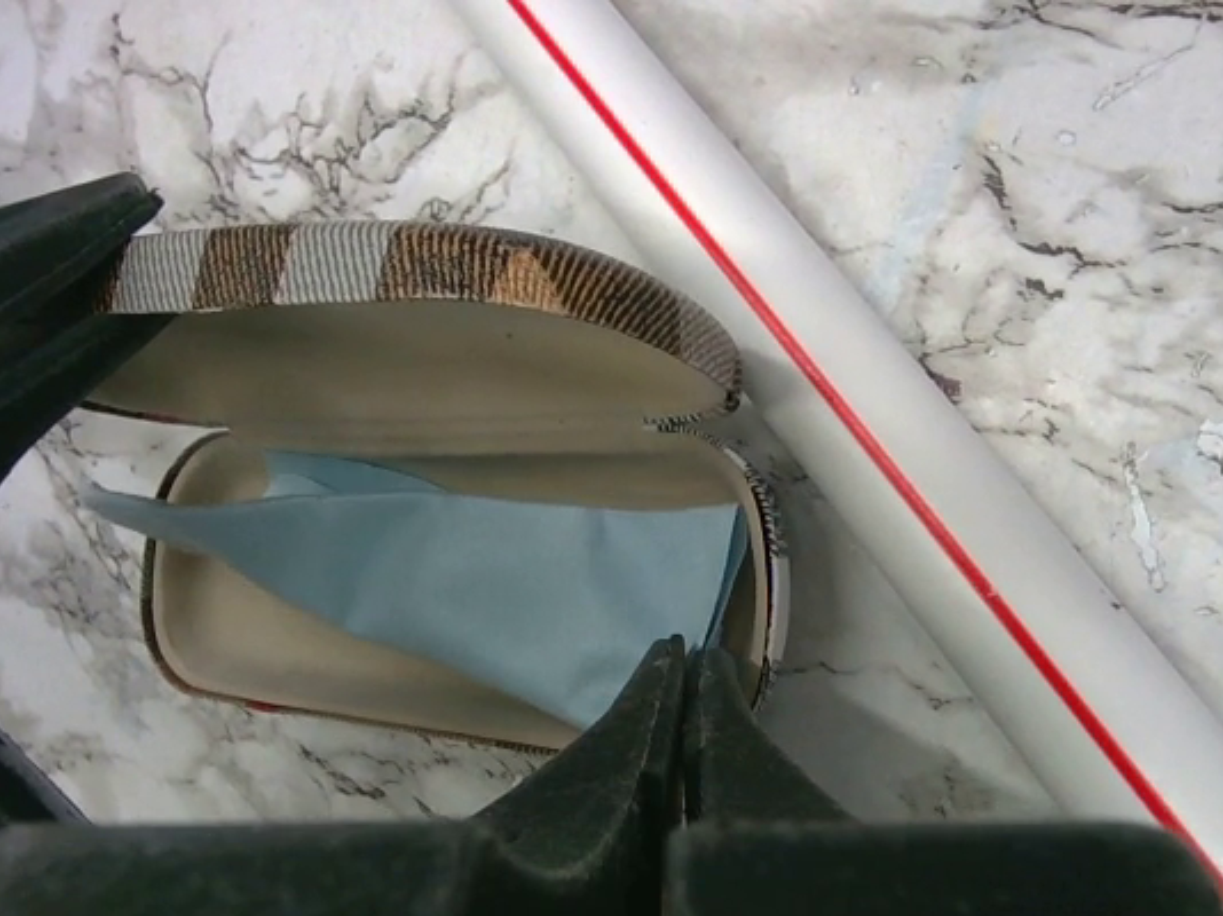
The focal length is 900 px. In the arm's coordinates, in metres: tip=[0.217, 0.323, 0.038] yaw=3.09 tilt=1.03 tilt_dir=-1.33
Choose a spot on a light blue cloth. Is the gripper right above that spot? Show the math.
Light blue cloth: pixel (543, 601)
Spot straight below the gripper: (757, 668)
Error right in the picture: about -0.031 m
Error up in the picture: about 0.012 m
Picture right, in the arm's axes = (cos(yaw), sin(yaw)) = (cos(3.09), sin(3.09)) = (-0.999, 0.052)
Picture up, in the arm's axes = (-sin(yaw), cos(yaw)) = (-0.052, -0.999)
Move = error right * picture right + error up * picture up = -0.031 * (-0.999, 0.052) + 0.012 * (-0.052, -0.999) = (0.030, -0.014) m
New position = tip + move = (0.217, 0.323) + (0.030, -0.014) = (0.247, 0.309) m
Distance to move = sqrt(0.030^2 + (-0.014)^2) = 0.033 m
Lined up (within 0.02 m)? 0.033 >= 0.02, so no
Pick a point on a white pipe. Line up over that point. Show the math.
White pipe: pixel (1068, 674)
Spot straight below the gripper: (757, 668)
Error right in the picture: about 0.059 m
Error up in the picture: about 0.000 m
Picture right, in the arm's axes = (cos(yaw), sin(yaw)) = (cos(3.09), sin(3.09)) = (-0.999, 0.052)
Picture up, in the arm's axes = (-sin(yaw), cos(yaw)) = (-0.052, -0.999)
Move = error right * picture right + error up * picture up = 0.059 * (-0.999, 0.052) + 0.000 * (-0.052, -0.999) = (-0.059, 0.003) m
New position = tip + move = (0.217, 0.323) + (-0.059, 0.003) = (0.158, 0.326) m
Distance to move = sqrt((-0.059)^2 + 0.003^2) = 0.059 m
Lined up already (within 0.02 m)? 0.059 >= 0.02, so no
